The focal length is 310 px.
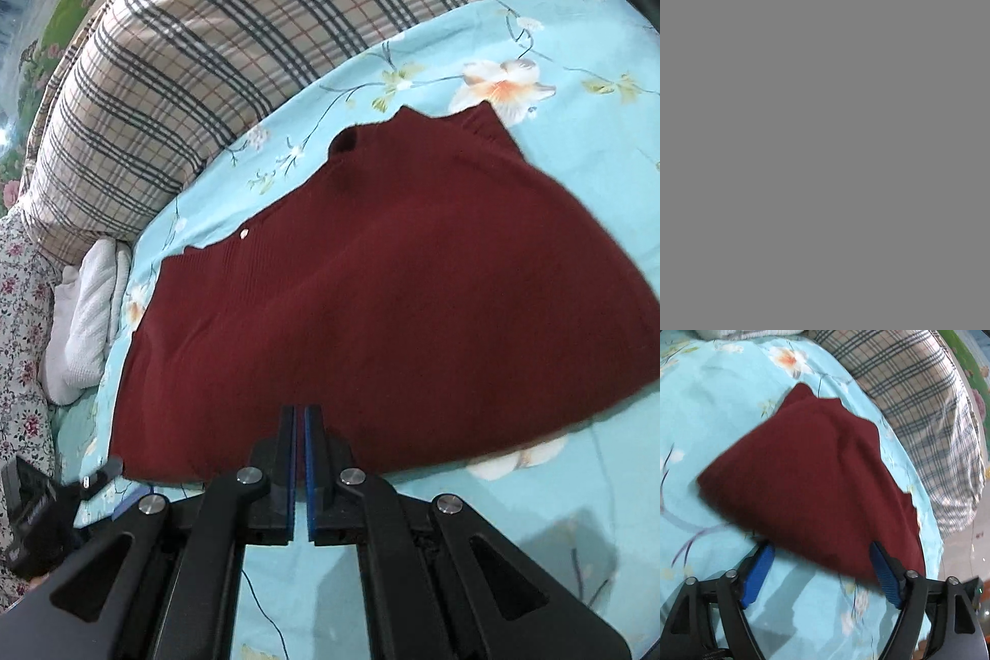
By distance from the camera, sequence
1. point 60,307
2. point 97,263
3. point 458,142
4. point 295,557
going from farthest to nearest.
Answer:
point 60,307 → point 97,263 → point 458,142 → point 295,557

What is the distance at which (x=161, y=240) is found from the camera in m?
0.475

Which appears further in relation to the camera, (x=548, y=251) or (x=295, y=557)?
(x=295, y=557)

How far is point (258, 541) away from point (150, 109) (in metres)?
0.534

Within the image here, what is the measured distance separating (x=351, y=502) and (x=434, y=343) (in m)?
0.080

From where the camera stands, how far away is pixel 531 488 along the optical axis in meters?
0.090

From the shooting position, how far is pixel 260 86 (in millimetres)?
321

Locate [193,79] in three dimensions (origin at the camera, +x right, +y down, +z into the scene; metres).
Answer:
(-0.178, -0.354, 0.298)

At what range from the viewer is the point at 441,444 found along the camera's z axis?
119 mm

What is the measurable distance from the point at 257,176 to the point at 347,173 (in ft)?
0.647

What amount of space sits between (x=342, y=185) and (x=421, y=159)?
64 mm

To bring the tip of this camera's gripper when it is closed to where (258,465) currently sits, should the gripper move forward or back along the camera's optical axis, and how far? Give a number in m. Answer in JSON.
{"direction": "back", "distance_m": 0.042}

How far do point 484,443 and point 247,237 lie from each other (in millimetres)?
260

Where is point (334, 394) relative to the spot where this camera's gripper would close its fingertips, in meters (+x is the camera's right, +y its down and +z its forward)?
(0.015, -0.007, 0.022)

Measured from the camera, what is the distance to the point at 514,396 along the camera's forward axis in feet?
0.350

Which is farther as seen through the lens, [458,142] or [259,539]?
[458,142]

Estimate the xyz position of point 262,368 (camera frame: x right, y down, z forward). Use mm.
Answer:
(-38, 22, 173)

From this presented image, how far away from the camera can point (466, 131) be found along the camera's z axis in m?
0.166

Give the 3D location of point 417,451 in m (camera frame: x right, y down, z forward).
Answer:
(0.039, 0.052, 0.124)

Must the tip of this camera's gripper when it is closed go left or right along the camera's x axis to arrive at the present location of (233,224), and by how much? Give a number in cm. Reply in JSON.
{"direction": "left", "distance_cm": 9.9}

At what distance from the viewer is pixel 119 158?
38.8cm

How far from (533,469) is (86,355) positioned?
64.0cm

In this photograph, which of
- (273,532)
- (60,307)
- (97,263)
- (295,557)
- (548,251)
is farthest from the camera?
(60,307)

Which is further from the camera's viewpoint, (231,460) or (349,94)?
(349,94)

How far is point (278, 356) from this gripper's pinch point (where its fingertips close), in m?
0.050

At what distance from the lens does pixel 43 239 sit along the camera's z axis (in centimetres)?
52.2

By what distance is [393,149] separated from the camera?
19.5 cm
